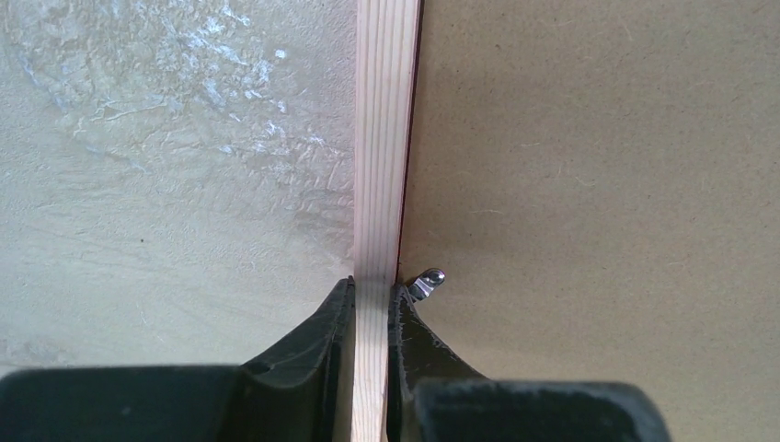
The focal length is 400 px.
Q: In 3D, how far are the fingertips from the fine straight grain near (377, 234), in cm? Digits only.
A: 2.5
